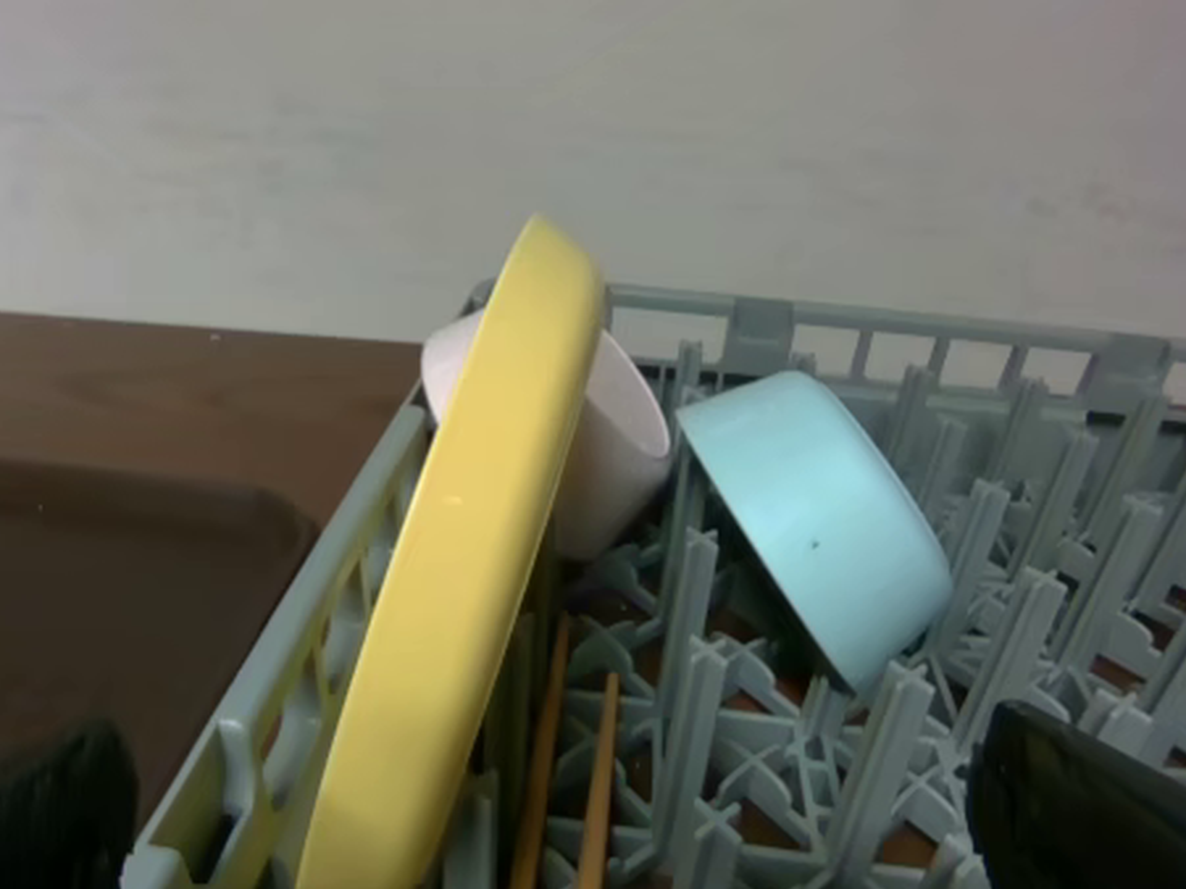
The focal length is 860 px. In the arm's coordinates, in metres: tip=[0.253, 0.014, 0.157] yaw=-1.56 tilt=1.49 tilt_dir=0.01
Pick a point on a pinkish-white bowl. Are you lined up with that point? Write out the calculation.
Pinkish-white bowl: at (614, 435)
Going straight down, the gripper lands: below the picture
Offset right in the picture ≈ 0.028 m
Offset up in the picture ≈ 0.227 m
Picture right, in the arm's axes = (cos(yaw), sin(yaw)) = (cos(-1.56), sin(-1.56)) = (0.011, -1.000)
Picture up, in the arm's axes = (-sin(yaw), cos(yaw)) = (1.000, 0.011)
Move = offset right × picture right + offset up × picture up = 0.028 × (0.011, -1.000) + 0.227 × (1.000, 0.011) = (0.227, -0.026) m
Goal = tip + move = (0.253, 0.014) + (0.227, -0.026) = (0.480, -0.012) m
Length of the move = √(0.227² + (-0.026)²) = 0.228 m
Lined up (within 0.02 m)? 0.228 ≥ 0.02, so no
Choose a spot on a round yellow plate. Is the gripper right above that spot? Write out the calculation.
Round yellow plate: at (456, 606)
Going straight down, the gripper lands: below the picture
Offset right in the picture ≈ -0.013 m
Offset up in the picture ≈ 0.048 m
Picture right, in the arm's axes = (cos(yaw), sin(yaw)) = (cos(-1.56), sin(-1.56)) = (0.011, -1.000)
Picture up, in the arm's axes = (-sin(yaw), cos(yaw)) = (1.000, 0.011)
Move = offset right × picture right + offset up × picture up = -0.013 × (0.011, -1.000) + 0.048 × (1.000, 0.011) = (0.048, 0.014) m
Goal = tip + move = (0.253, 0.014) + (0.048, 0.014) = (0.301, 0.028) m
Length of the move = √(0.048² + 0.014²) = 0.050 m
Lined up (within 0.02 m)? 0.050 ≥ 0.02, so no
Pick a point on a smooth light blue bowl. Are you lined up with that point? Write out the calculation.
Smooth light blue bowl: at (821, 540)
Going straight down, the gripper lands: below the picture
Offset right in the picture ≈ 0.086 m
Offset up in the picture ≈ 0.150 m
Picture right, in the arm's axes = (cos(yaw), sin(yaw)) = (cos(-1.56), sin(-1.56)) = (0.011, -1.000)
Picture up, in the arm's axes = (-sin(yaw), cos(yaw)) = (1.000, 0.011)
Move = offset right × picture right + offset up × picture up = 0.086 × (0.011, -1.000) + 0.150 × (1.000, 0.011) = (0.151, -0.084) m
Goal = tip + move = (0.253, 0.014) + (0.151, -0.084) = (0.404, -0.070) m
Length of the move = √(0.151² + (-0.084)²) = 0.173 m
Lined up (within 0.02 m)? 0.173 ≥ 0.02, so no
